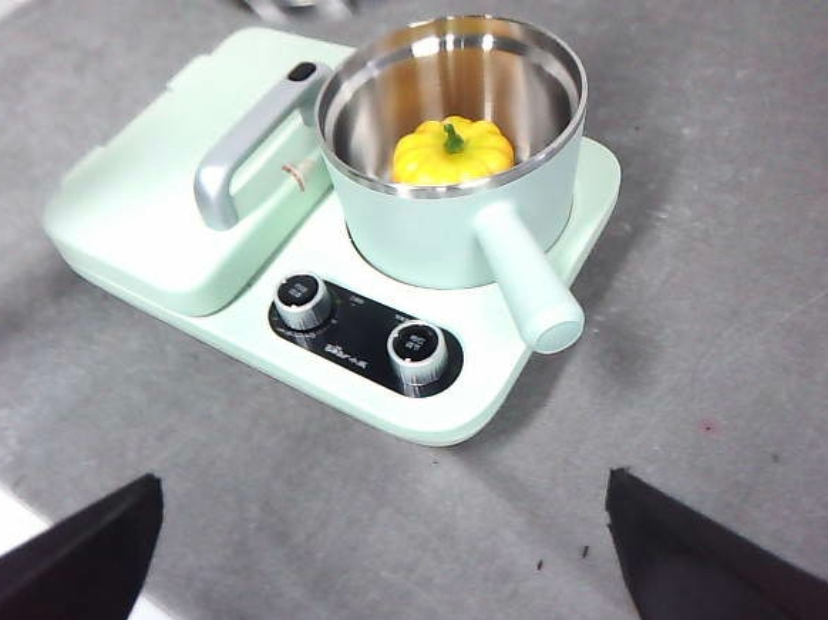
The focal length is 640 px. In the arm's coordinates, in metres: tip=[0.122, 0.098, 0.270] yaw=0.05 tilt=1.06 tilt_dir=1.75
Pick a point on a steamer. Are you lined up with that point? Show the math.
Steamer: pixel (465, 214)
Spot straight below the gripper: below the picture
Gap right in the picture ≈ 0.017 m
Gap up in the picture ≈ 0.215 m
Picture right, in the arm's axes = (cos(yaw), sin(yaw)) = (cos(0.05), sin(0.05)) = (0.999, 0.050)
Picture up, in the arm's axes = (-sin(yaw), cos(yaw)) = (-0.050, 0.999)
Move = gap right × picture right + gap up × picture up = 0.017 × (0.999, 0.050) + 0.215 × (-0.050, 0.999) = (0.006, 0.216) m
Goal = tip + move = (0.122, 0.098) + (0.006, 0.216) = (0.128, 0.314) m
Length of the move = √(0.006² + 0.216²) = 0.216 m
Lined up (within 0.02 m)? 0.216 ≥ 0.02, so no
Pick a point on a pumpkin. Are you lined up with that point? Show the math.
Pumpkin: pixel (454, 151)
Spot straight below the gripper: below the picture
Gap right in the picture ≈ 0.013 m
Gap up in the picture ≈ 0.269 m
Picture right, in the arm's axes = (cos(yaw), sin(yaw)) = (cos(0.05), sin(0.05)) = (0.999, 0.050)
Picture up, in the arm's axes = (-sin(yaw), cos(yaw)) = (-0.050, 0.999)
Move = gap right × picture right + gap up × picture up = 0.013 × (0.999, 0.050) + 0.269 × (-0.050, 0.999) = (0.000, 0.269) m
Goal = tip + move = (0.122, 0.098) + (0.000, 0.269) = (0.122, 0.367) m
Length of the move = √(0.000² + 0.269²) = 0.269 m
Lined up (within 0.02 m)? 0.269 ≥ 0.02, so no
